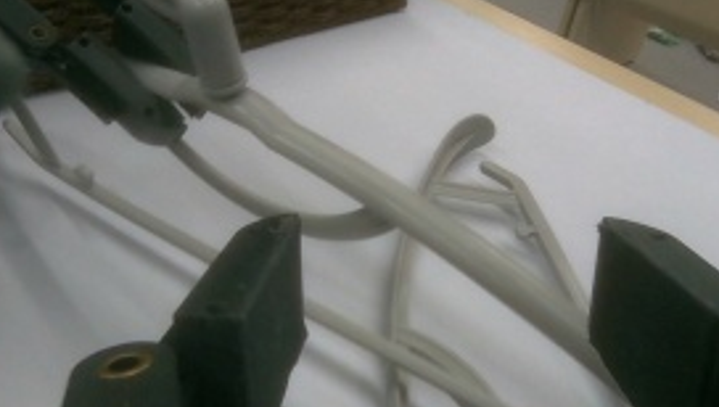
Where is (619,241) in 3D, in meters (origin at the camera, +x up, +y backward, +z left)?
(-0.006, -0.091, -0.042)

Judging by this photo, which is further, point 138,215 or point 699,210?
point 699,210

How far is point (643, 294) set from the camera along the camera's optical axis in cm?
8.4

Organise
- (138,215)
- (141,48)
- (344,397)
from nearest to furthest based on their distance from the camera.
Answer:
(141,48) < (344,397) < (138,215)

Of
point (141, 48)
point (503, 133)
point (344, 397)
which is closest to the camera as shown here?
point (141, 48)

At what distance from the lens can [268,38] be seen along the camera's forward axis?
45.1 cm

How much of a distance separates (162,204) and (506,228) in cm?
18.2

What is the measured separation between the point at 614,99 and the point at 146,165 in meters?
0.35

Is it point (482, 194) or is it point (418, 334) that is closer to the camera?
point (418, 334)

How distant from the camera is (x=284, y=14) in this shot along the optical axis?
1.482ft

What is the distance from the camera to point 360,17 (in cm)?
50.7

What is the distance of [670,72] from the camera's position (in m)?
2.11

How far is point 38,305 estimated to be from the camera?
0.24 meters

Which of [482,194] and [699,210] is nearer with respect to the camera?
[482,194]

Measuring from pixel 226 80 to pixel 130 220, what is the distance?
0.457ft

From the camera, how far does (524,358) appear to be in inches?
9.54

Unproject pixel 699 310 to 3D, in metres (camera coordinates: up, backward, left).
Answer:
(-0.014, -0.071, -0.044)

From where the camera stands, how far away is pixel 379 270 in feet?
0.91

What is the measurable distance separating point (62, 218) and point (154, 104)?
0.429ft

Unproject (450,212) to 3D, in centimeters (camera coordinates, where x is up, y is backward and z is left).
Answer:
(-0.5, -31.7, -5.1)

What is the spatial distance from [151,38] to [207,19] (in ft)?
0.11

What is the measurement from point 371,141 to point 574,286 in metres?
0.16

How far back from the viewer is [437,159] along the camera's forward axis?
32.2 centimetres
